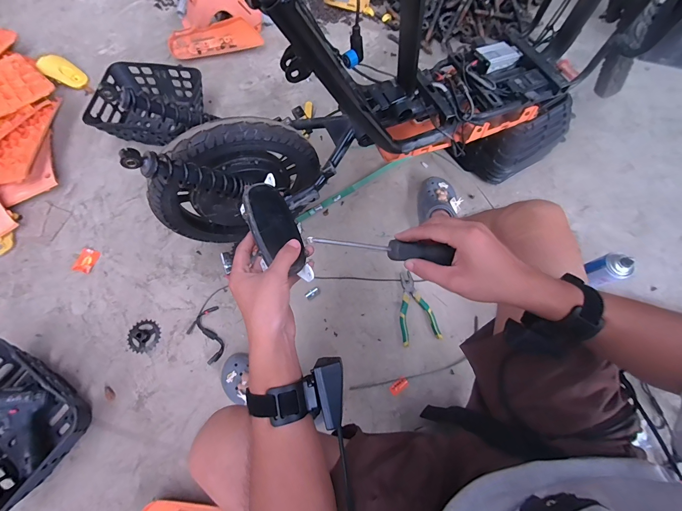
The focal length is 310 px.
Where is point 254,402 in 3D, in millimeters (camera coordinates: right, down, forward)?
(-89, 153, 326)

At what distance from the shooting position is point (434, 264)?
35.5 cm

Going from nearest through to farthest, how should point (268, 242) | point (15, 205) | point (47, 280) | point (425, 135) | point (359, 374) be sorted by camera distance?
point (268, 242) < point (425, 135) < point (359, 374) < point (47, 280) < point (15, 205)

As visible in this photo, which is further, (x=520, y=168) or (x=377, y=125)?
(x=520, y=168)

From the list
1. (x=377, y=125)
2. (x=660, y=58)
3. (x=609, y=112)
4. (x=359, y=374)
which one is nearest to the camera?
(x=377, y=125)

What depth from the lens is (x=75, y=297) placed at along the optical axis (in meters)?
0.910

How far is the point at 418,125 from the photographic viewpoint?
2.657ft

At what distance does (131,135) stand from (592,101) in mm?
1650

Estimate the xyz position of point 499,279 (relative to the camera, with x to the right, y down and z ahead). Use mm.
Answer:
(165, 25, 326)

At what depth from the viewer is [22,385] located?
0.787 metres

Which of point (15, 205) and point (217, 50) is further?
point (217, 50)

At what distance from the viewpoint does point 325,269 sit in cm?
90.9

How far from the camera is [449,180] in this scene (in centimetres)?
103.2

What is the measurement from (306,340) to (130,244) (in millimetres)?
634

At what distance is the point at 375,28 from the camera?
1.329 metres

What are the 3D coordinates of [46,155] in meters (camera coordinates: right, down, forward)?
(-0.977, -0.332, 1.040)

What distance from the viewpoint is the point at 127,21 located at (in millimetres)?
1373

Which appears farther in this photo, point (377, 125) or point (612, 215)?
point (612, 215)

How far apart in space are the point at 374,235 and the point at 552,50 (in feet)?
2.177

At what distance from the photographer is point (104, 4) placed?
4.661 ft

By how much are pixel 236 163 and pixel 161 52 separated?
986mm

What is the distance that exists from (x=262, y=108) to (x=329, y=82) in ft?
2.621

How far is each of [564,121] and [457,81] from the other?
37.5 cm
